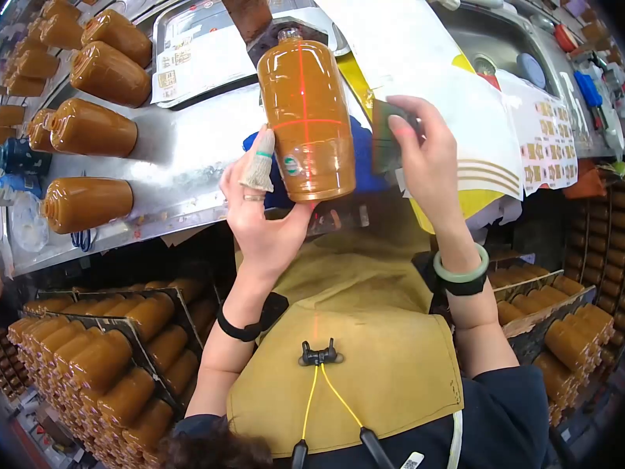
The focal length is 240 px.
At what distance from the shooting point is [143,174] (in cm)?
34.0

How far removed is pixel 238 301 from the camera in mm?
282

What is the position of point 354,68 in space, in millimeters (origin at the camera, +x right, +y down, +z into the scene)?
(66, -242, 289)

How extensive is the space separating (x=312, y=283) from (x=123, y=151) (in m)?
0.41

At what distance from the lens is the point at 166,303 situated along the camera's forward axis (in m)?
0.55

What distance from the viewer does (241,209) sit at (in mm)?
215

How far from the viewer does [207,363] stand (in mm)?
309

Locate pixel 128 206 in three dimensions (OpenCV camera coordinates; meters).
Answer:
(-0.323, -0.047, 0.330)

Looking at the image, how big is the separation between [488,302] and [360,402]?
0.734 feet

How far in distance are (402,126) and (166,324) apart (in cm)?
70.3

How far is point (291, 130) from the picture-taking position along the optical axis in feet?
0.67

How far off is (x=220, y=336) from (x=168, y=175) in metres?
0.27

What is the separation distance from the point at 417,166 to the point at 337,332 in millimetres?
179

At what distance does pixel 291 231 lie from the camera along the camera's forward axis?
0.805 ft

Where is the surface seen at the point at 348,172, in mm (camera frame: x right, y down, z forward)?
(37, -63, 241)

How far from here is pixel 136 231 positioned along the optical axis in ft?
1.15

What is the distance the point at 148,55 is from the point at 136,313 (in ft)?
1.95

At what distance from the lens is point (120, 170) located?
0.34m
